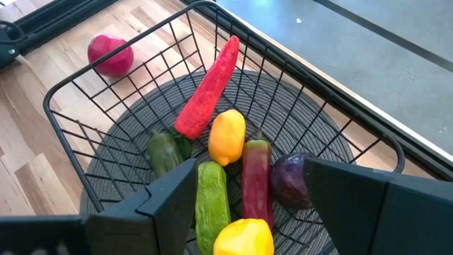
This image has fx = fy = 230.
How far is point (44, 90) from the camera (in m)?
0.398
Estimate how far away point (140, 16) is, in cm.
46.8
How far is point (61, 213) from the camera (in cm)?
30.3
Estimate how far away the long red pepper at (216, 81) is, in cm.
29.6
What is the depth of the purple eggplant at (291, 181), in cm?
25.9
